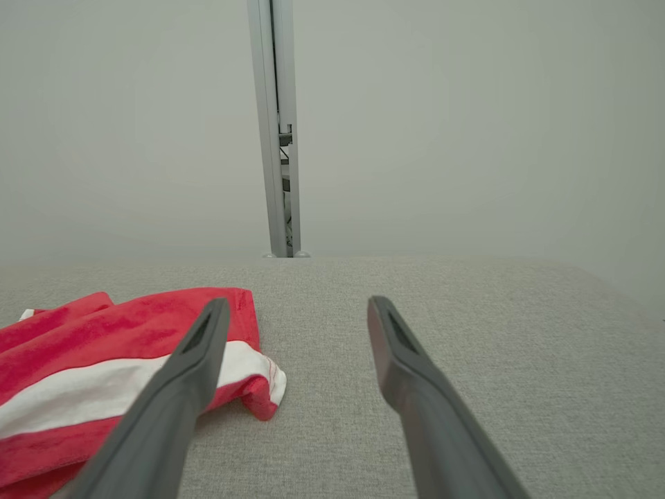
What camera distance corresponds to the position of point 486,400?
0.764ft

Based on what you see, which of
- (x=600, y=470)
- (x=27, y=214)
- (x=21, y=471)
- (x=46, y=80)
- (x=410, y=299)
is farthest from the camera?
(x=27, y=214)

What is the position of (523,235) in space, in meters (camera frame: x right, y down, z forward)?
(0.377, -0.028, 0.723)

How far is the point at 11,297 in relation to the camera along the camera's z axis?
32.6 cm

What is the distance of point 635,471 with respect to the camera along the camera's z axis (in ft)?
0.627

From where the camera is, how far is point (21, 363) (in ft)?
0.579

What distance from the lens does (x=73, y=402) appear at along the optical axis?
162mm

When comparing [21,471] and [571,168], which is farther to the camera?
[571,168]

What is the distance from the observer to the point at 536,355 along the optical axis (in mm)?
279

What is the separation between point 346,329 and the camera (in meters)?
0.295

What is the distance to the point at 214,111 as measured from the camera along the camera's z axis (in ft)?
1.943

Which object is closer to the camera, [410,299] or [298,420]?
[298,420]

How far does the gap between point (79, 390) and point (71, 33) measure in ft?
2.115

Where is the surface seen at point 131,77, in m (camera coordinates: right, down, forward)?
(-0.350, -0.302, 0.556)

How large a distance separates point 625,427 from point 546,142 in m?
0.555

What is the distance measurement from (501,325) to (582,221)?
53.3 cm

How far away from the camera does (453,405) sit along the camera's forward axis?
69 millimetres

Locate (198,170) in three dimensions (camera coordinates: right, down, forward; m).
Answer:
(-0.257, -0.152, 0.633)

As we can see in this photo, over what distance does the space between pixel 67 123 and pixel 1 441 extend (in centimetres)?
63.9

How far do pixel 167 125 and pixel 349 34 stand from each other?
1.156ft

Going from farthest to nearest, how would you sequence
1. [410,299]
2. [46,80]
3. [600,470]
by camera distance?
[46,80] > [410,299] > [600,470]

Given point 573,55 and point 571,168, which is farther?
point 571,168

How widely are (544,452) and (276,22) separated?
632 mm
